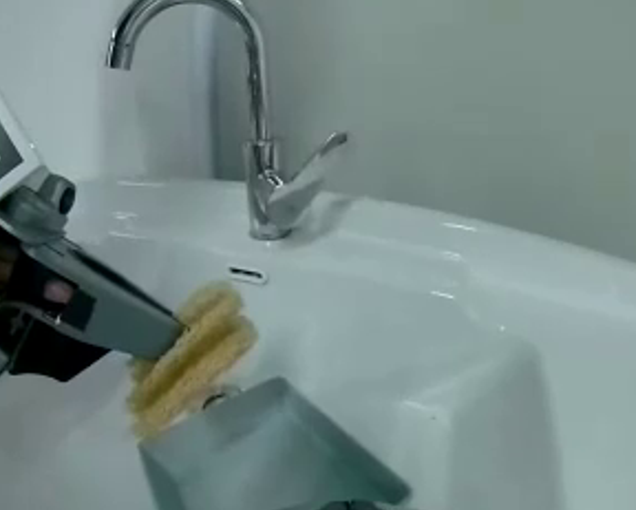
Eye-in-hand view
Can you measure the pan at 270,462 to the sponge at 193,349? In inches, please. The segment joining the pan at 270,462 and the sponge at 193,349 has a length of 6.2 in.
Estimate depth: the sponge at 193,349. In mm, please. The distance from the camera to the sponge at 193,349 is 187 mm.
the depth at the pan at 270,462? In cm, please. From the lens, the pan at 270,462 is about 26.6 cm away.
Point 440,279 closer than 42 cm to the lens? Yep
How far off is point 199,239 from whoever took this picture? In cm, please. Point 199,239 has a depth from the camera of 40.6 cm.
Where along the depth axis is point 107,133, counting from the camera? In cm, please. Looking through the camera, point 107,133 is about 52.2 cm away.
